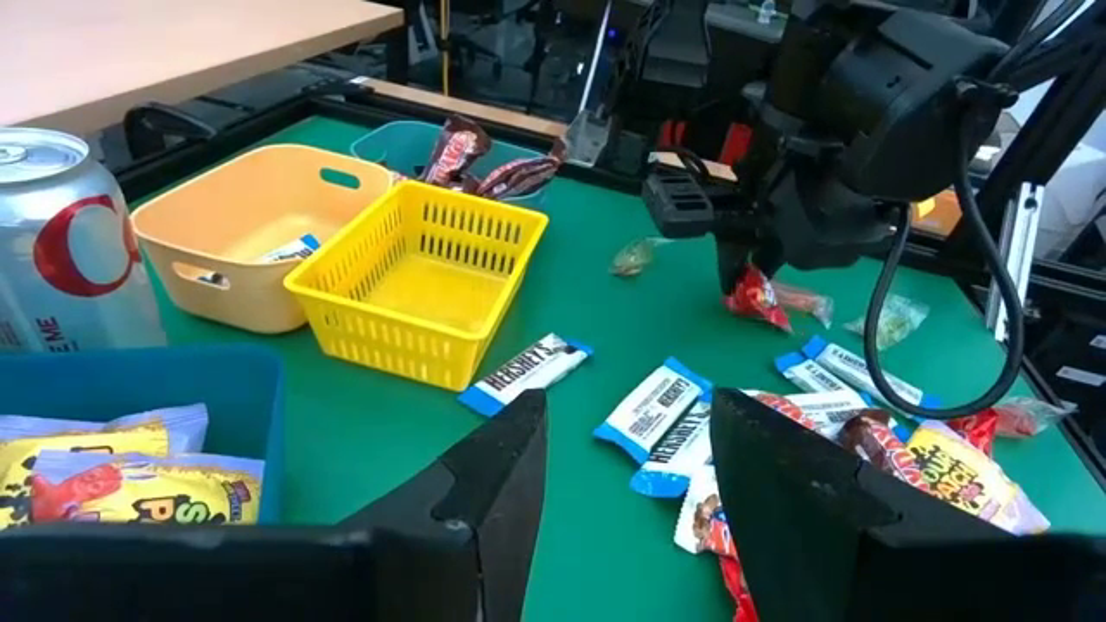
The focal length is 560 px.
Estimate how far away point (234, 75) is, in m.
0.681
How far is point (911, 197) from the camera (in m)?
0.279
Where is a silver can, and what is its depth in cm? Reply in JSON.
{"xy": [78, 304], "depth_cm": 23.8}
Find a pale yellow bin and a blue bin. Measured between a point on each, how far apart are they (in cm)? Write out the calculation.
Pale yellow bin: at (270, 197), depth: about 41.8 cm
Blue bin: at (87, 386), depth: about 22.5 cm
Difference in the image plane: about 12.0 cm
Depth difference = 41.8 - 22.5 = 19.3 cm
Straight-line distance = sqrt(difference in the image plane^2 + depth difference^2) = sqrt(12.0^2 + 19.3^2) = 22.7 cm
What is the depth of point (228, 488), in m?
0.229
